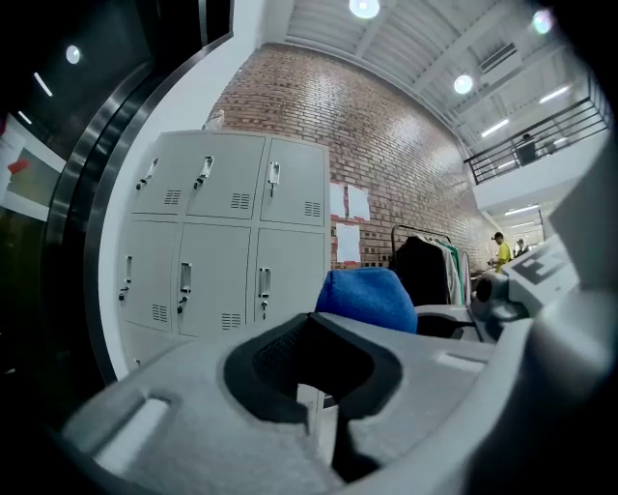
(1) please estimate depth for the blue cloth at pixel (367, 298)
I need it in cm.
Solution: 9.9
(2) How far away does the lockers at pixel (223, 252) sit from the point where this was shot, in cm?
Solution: 48.2
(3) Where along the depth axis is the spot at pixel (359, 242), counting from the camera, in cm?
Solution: 114.5
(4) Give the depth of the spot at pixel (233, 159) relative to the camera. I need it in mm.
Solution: 535
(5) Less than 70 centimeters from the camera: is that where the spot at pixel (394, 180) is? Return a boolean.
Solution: False
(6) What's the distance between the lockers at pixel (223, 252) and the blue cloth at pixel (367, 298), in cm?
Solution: 52.0
